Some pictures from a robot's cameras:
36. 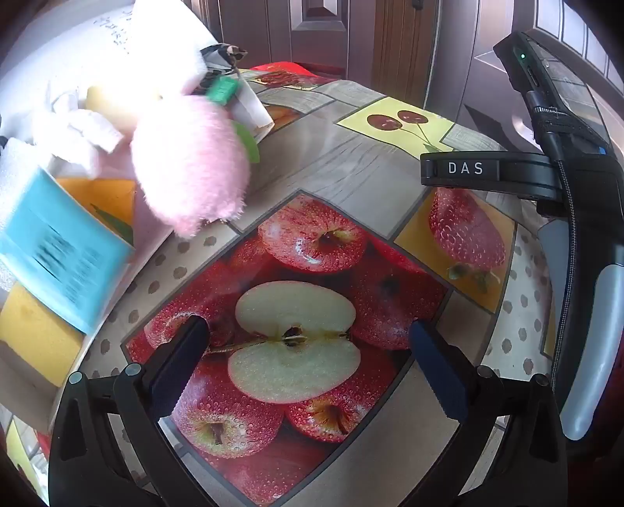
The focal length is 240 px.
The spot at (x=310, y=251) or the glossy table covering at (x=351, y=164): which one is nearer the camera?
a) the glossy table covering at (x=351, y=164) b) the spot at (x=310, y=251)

b)

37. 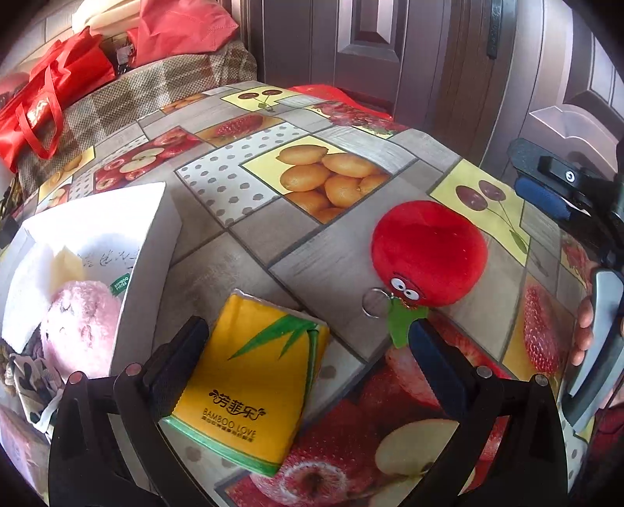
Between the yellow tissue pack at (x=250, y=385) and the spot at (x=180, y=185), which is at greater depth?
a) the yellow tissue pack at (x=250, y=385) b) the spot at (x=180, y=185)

b)

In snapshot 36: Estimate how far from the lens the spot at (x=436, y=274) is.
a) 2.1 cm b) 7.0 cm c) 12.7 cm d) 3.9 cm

c)

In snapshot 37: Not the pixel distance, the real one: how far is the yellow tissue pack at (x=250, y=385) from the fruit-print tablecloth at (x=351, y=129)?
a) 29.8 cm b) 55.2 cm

a)

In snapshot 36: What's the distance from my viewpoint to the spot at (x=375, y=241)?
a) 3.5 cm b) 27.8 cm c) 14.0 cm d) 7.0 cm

c)

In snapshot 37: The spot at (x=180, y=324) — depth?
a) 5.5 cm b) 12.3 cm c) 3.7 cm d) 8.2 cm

b)

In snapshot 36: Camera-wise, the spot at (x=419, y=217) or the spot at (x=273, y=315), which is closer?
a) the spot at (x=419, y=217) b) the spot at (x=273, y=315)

b)

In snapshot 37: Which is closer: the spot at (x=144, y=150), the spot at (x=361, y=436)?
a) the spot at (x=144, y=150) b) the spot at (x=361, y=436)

b)

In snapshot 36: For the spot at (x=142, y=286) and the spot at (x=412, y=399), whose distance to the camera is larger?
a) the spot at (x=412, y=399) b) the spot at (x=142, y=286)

b)

